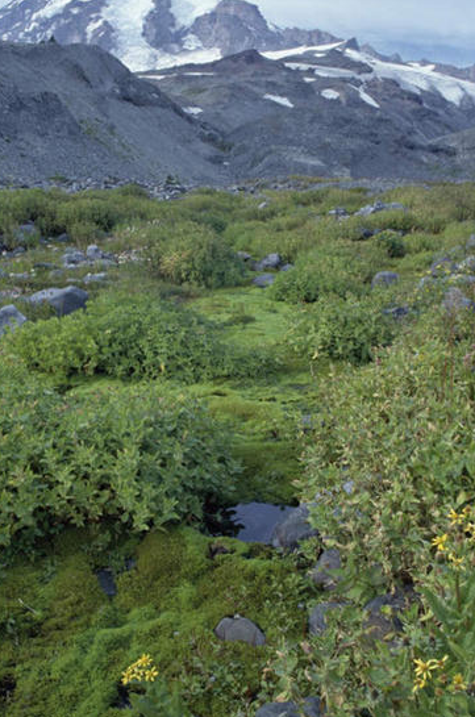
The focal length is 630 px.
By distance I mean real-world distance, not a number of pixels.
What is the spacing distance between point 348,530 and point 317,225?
15463 mm

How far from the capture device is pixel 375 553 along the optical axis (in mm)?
3649

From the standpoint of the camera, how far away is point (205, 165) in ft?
206

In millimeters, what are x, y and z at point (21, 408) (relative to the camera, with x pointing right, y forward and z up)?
(-1871, 5370, -434)

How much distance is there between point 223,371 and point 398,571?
4.97m

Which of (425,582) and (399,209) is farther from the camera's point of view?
(399,209)

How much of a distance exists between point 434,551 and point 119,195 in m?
21.9

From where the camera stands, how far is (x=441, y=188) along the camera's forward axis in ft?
90.6

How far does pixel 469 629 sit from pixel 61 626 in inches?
104

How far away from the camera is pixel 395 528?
3666 millimetres

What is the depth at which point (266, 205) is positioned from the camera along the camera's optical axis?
24.4 meters

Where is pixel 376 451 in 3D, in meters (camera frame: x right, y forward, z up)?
(0.97, 4.50, -0.66)

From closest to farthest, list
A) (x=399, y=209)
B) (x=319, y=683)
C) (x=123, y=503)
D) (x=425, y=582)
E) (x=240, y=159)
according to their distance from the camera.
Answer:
(x=319, y=683)
(x=425, y=582)
(x=123, y=503)
(x=399, y=209)
(x=240, y=159)

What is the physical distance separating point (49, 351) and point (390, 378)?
456 centimetres

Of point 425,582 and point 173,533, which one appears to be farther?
point 173,533

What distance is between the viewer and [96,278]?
12525mm

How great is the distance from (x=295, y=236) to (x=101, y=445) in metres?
13.0

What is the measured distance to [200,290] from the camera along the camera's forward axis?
1309 centimetres

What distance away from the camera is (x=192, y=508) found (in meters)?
4.99

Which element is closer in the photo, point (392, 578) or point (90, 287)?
point (392, 578)

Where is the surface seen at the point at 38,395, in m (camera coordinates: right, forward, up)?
(-1.88, 5.87, -0.35)

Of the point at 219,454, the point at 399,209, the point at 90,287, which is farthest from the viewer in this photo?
the point at 399,209

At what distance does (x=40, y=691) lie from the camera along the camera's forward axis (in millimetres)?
3436
